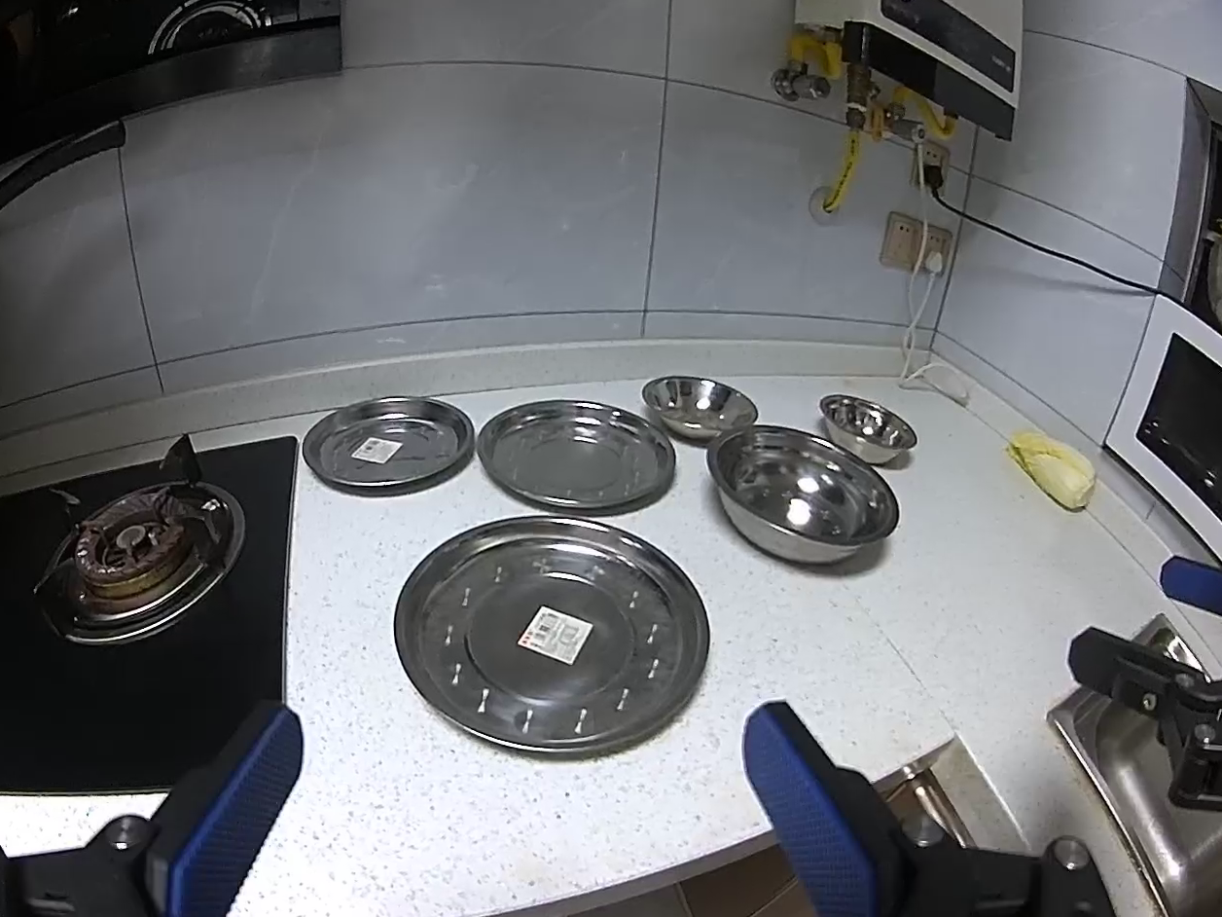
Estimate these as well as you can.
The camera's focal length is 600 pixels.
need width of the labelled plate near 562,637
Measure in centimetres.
About 20.5 centimetres.
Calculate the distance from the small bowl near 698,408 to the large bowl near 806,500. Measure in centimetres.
About 16.9 centimetres.
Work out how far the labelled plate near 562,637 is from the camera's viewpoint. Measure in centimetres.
About 39.3 centimetres.
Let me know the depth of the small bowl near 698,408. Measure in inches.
About 24.6 inches.
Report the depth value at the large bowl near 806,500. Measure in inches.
About 20.3 inches.
